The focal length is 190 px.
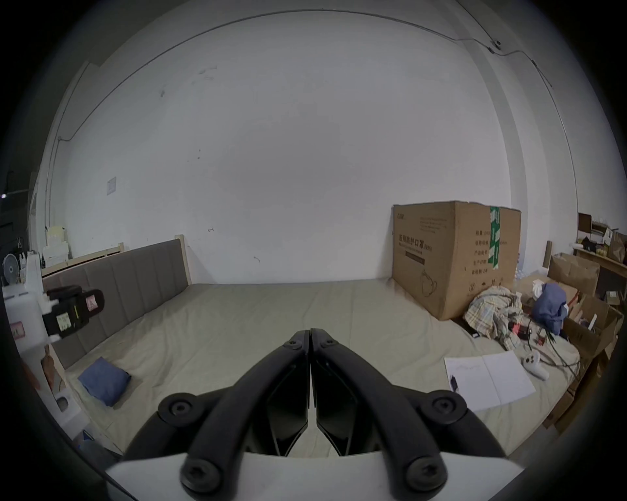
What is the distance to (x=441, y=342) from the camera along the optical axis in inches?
19.52

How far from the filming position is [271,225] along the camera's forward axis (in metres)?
1.17

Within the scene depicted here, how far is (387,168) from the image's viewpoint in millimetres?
1069

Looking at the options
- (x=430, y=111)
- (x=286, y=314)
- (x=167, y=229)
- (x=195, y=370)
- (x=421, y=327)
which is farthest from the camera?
(x=167, y=229)

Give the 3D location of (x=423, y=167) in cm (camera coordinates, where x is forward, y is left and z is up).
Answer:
(104.2, -74.7, 57.1)

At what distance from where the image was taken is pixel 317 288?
1099 millimetres

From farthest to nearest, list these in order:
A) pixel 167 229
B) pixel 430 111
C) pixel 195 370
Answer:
pixel 167 229
pixel 430 111
pixel 195 370

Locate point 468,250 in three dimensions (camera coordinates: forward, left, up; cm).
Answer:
(56.4, -61.0, 0.0)

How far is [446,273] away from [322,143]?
39.73 inches

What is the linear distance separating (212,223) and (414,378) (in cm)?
137.3

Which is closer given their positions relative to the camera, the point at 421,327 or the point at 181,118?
the point at 421,327

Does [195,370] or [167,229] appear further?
[167,229]

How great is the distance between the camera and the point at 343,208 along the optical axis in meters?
1.14

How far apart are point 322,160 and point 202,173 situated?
0.84 m

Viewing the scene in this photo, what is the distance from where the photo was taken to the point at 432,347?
483 mm

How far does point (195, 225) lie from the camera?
117.2 cm

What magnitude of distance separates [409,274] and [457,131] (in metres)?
1.19

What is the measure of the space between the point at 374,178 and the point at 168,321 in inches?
55.68

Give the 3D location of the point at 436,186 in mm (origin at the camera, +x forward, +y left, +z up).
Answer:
(1057, -857, 452)

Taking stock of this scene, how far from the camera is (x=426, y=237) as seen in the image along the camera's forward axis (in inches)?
29.87

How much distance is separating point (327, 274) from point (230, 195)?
84.2cm

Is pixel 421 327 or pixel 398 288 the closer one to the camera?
pixel 421 327

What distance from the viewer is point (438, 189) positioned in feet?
3.48
